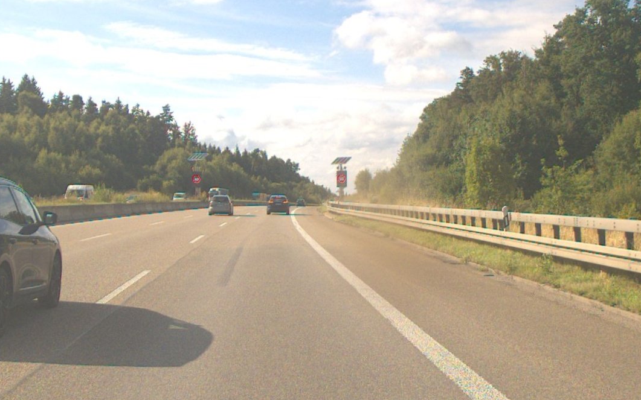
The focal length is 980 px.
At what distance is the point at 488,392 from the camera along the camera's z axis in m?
7.87

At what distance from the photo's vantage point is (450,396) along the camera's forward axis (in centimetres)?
763

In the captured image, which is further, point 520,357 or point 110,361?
point 520,357

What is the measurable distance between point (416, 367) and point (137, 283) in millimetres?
8894

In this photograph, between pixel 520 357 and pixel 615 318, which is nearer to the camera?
pixel 520 357

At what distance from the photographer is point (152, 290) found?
15.6 m

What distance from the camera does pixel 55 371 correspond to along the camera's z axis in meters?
8.33

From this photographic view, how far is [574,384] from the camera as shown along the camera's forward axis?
827 cm

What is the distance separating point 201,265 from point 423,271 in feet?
16.0

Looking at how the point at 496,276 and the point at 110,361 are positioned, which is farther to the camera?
the point at 496,276

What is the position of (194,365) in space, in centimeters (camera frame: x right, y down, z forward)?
(-114, 143, 882)

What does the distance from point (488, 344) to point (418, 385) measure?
2417mm

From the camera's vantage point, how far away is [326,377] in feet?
27.2

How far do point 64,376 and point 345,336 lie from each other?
3.51 m

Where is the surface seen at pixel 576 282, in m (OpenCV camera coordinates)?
(4.26, 1.30, 16.53)

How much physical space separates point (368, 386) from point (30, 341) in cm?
399

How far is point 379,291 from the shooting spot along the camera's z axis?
15961 millimetres

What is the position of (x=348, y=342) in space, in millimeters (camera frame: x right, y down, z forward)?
(297, 1453, 10418)

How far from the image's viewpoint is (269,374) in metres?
8.42

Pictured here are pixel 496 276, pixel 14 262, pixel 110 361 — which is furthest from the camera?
pixel 496 276

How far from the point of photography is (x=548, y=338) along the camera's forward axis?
1094 centimetres

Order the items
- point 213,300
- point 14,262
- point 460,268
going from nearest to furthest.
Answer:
1. point 14,262
2. point 213,300
3. point 460,268

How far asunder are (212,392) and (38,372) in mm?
1708
